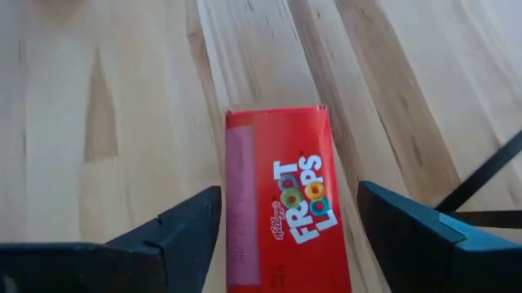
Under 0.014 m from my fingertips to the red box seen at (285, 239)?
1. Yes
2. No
2. No
